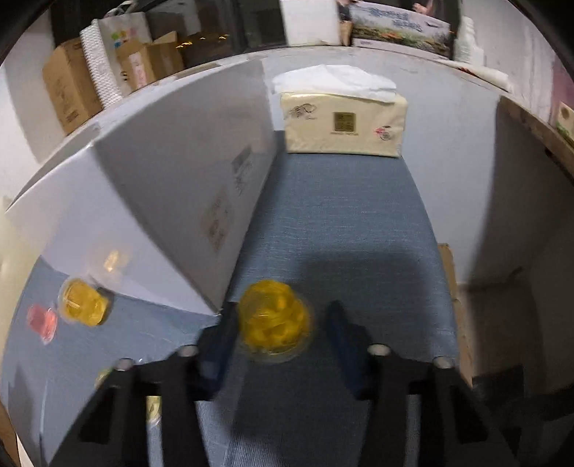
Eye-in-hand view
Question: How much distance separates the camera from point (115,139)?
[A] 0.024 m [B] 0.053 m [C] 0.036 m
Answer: B

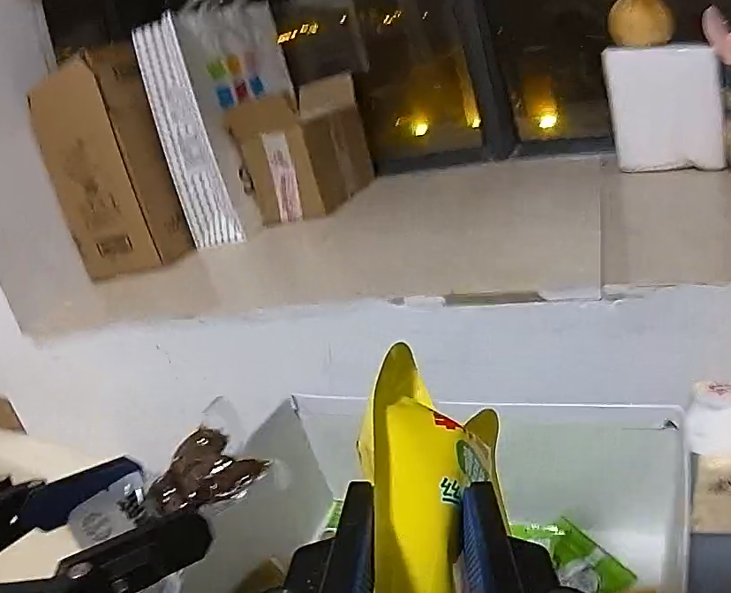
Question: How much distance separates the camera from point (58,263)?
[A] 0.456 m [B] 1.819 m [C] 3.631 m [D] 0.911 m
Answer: D

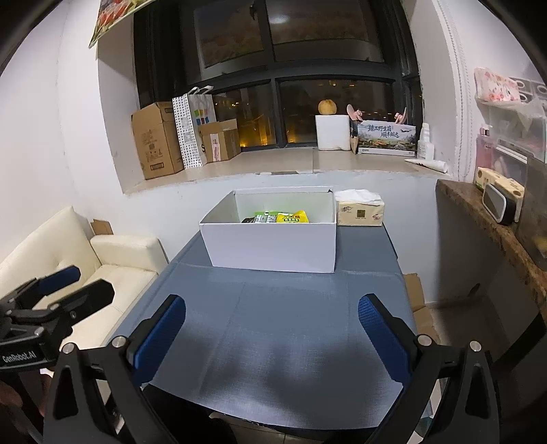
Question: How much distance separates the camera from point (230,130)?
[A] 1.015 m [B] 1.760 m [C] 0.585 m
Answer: A

